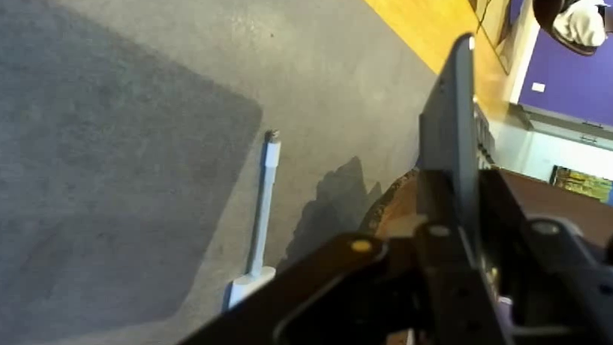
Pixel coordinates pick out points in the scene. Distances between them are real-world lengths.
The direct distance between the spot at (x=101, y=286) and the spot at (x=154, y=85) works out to 8 cm.
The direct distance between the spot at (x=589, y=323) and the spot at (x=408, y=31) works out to 249 cm.
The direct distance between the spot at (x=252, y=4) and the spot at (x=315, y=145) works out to 12 cm.
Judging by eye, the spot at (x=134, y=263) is 25 cm from the camera.
